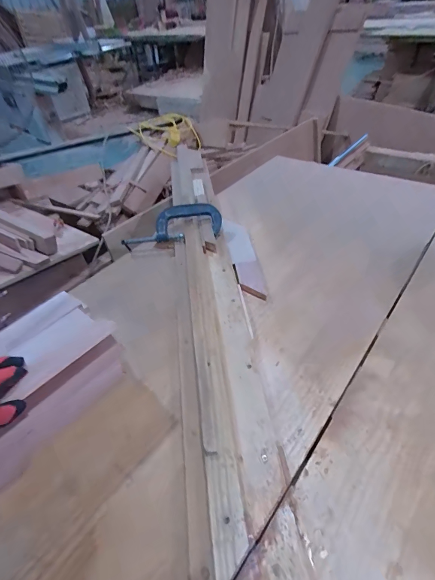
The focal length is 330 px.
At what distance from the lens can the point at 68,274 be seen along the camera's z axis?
1242 millimetres

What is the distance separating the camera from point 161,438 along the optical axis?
50.8 cm

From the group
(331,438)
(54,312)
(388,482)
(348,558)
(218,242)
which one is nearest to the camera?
(348,558)

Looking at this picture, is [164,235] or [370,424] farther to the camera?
[164,235]

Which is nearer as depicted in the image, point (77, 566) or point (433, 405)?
point (77, 566)

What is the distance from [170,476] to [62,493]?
0.489ft

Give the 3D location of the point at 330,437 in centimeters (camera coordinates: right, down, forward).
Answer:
(16.7, 21.8, 49.7)

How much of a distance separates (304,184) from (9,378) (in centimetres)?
126.3

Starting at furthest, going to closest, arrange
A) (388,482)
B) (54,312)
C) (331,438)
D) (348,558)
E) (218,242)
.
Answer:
(218,242) > (54,312) > (331,438) > (388,482) > (348,558)

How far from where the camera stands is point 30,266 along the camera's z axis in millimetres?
1004

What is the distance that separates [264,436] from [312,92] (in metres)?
2.705

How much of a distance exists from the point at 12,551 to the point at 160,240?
67.3cm

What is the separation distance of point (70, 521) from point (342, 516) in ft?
1.158

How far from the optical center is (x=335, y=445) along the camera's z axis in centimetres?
48.8

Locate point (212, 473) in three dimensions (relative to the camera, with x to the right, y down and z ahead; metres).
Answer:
(-0.007, 0.240, 0.434)

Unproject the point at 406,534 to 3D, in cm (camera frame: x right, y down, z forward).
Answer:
(22.5, 29.1, 40.4)

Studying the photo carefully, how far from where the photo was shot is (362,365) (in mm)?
583

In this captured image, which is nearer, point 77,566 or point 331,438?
point 77,566

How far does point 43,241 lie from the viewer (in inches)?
42.48

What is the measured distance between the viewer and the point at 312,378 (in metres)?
0.572

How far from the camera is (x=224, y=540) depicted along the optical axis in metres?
0.374

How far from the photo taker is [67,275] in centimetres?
124.1

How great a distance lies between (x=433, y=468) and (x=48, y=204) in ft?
4.974
